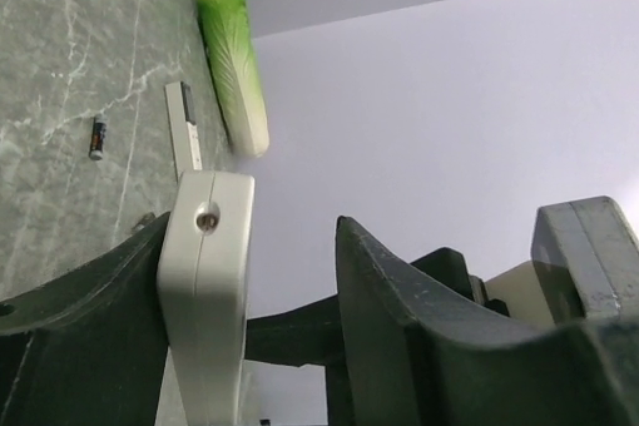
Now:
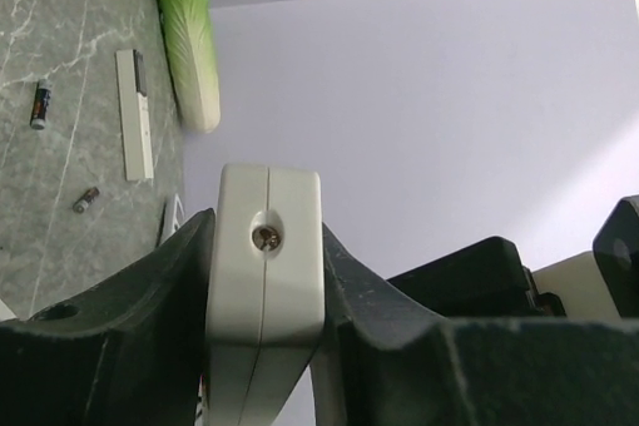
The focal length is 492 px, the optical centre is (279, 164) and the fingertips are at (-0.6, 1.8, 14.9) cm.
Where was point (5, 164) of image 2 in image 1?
[68, 193]
